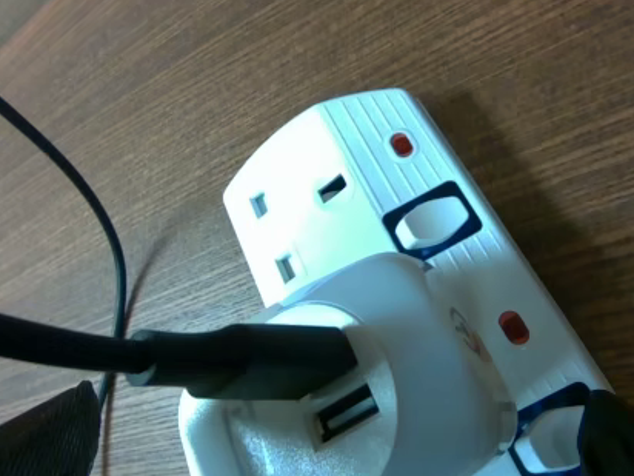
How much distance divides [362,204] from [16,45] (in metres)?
0.298

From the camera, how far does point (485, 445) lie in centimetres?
8.3

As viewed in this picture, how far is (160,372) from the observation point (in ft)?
0.204

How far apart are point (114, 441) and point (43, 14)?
0.827ft

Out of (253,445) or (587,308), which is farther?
(587,308)

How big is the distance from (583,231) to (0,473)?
0.415 feet

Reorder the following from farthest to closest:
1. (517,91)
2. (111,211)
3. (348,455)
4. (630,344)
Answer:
1. (111,211)
2. (517,91)
3. (630,344)
4. (348,455)

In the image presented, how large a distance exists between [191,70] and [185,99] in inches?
0.53

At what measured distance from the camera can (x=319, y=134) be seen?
0.141 metres

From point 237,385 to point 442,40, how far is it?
0.409 ft

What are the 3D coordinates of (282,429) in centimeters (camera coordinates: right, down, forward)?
(-0.6, 3.5, 9.1)

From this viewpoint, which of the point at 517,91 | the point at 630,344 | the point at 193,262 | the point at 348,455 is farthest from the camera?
the point at 193,262

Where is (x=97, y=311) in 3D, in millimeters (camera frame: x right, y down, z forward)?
(-98, 33, 227)

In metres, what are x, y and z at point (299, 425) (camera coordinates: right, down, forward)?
(-0.003, 0.034, 0.090)

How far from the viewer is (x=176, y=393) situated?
192 mm

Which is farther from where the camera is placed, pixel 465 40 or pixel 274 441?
pixel 465 40

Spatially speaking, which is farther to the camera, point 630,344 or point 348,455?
point 630,344

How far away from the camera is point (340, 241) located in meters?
0.132

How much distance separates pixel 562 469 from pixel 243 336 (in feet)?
0.235

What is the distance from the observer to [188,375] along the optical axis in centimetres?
6.5

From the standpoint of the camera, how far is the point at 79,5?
0.282 metres

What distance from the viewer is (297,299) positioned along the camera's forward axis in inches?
3.82

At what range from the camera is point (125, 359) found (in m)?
0.059
